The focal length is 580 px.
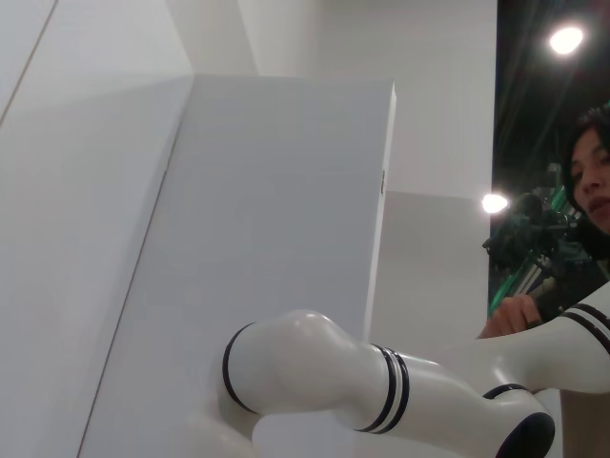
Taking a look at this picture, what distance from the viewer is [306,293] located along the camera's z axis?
0.93 meters

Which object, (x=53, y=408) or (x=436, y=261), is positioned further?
(x=436, y=261)

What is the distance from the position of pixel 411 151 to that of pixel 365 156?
1.31m

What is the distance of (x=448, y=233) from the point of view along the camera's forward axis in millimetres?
2120

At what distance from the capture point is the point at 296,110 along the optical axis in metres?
1.09

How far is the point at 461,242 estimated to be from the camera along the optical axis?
82.59 inches

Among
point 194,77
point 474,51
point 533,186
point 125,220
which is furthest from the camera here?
point 533,186

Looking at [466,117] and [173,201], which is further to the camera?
[466,117]

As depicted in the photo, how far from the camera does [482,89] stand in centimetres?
239.6

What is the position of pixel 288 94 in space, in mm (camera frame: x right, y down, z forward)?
(-20, -262, 1111)

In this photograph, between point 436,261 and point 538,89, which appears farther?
point 538,89

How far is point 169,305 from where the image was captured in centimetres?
94.7

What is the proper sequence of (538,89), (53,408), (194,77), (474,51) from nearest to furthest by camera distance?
1. (53,408)
2. (194,77)
3. (474,51)
4. (538,89)

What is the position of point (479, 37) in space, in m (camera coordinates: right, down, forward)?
(0.780, -0.836, 2.521)

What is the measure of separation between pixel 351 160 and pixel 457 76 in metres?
1.60

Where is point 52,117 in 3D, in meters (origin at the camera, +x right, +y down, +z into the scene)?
(-0.307, -0.143, 0.733)

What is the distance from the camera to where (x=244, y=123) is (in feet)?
3.58

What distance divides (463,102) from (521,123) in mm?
2554

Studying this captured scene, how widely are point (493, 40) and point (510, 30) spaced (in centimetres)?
160.0

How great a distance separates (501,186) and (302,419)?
486.3cm

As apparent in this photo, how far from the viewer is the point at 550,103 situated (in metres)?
4.38

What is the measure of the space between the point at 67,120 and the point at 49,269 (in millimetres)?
194

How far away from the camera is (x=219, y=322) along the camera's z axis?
3.036 feet
